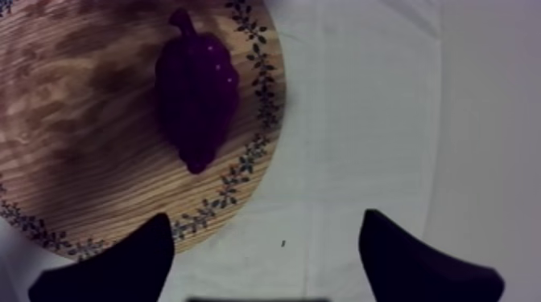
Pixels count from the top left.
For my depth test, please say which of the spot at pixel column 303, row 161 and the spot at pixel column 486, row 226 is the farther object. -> The spot at pixel column 486, row 226
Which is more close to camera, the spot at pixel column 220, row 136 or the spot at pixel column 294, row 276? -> The spot at pixel column 220, row 136
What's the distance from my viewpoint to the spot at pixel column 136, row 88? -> About 23.3 cm
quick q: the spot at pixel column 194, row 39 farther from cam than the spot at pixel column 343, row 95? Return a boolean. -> False
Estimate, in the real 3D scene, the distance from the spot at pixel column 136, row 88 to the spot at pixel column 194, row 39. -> About 6.7 cm
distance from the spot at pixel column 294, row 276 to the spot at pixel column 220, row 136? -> About 20.0 cm
